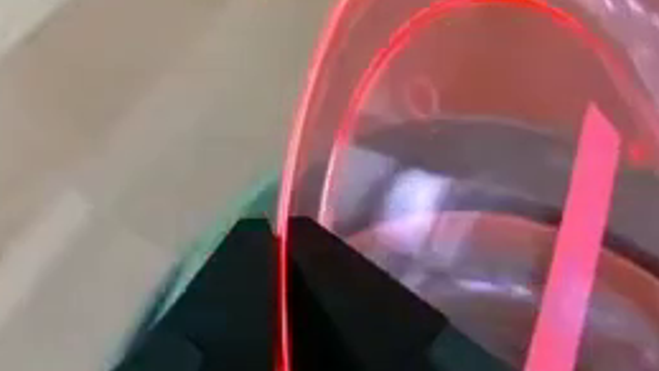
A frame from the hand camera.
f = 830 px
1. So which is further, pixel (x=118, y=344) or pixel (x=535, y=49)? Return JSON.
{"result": "pixel (x=118, y=344)"}
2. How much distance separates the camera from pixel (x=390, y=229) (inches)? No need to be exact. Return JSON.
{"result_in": 5}
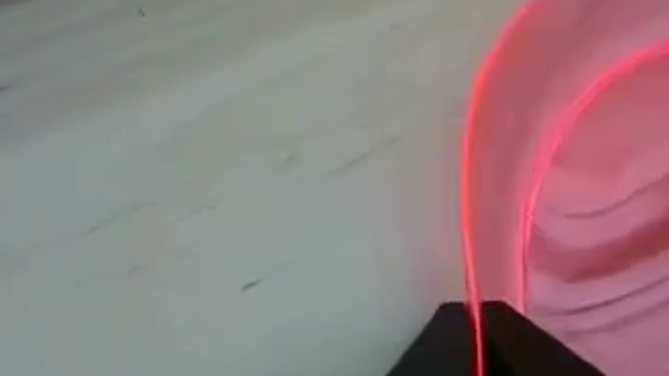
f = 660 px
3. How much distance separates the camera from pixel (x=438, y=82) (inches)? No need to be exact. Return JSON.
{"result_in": 5}
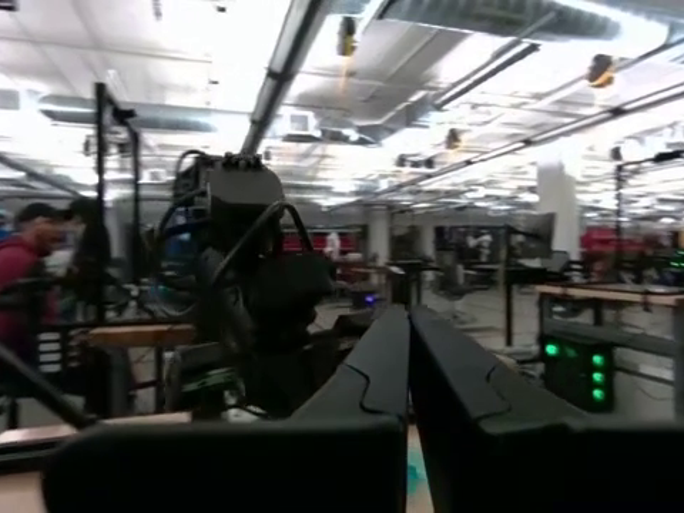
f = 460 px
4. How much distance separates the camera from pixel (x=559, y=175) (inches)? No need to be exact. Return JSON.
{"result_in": 201}
